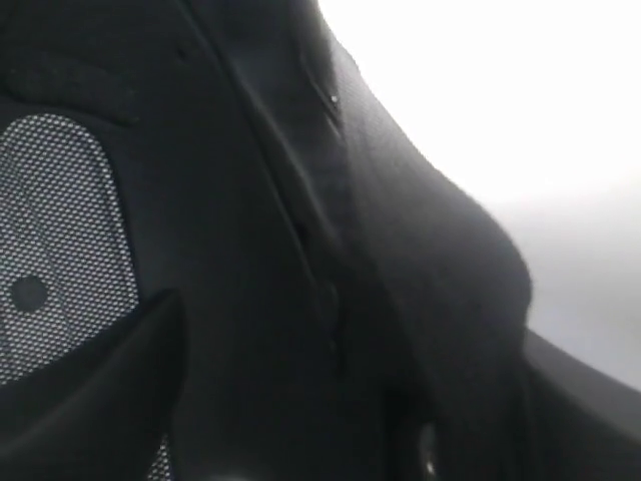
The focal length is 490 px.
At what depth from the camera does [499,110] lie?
26.2 cm

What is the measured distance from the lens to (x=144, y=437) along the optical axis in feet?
0.313

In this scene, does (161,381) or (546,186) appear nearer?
(161,381)

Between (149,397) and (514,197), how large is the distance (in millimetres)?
202

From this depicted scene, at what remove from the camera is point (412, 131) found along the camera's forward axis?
25.4cm

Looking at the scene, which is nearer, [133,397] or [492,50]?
[133,397]

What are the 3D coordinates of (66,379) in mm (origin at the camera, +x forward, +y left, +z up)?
(75, 38, -24)

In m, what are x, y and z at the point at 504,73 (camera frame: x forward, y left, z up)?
(0.270, -0.101, 0.079)

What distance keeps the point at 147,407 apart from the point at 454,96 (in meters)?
0.221

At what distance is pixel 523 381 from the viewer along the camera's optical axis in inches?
3.26

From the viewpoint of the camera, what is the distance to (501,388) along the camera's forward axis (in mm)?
91

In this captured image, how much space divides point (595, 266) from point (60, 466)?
23.8 cm

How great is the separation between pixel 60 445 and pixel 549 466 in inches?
2.69

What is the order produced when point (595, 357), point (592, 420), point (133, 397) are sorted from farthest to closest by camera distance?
point (595, 357)
point (133, 397)
point (592, 420)

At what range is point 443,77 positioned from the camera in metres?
0.267

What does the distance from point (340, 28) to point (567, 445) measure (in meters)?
0.245

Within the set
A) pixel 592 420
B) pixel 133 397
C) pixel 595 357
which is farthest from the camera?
pixel 595 357

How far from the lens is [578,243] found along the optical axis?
0.239m

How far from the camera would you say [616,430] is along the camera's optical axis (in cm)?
6.1

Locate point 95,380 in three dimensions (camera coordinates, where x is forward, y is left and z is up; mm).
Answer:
(75, 34, -24)

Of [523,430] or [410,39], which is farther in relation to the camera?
[410,39]

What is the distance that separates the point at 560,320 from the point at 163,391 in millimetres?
187

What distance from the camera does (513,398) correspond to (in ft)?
0.285
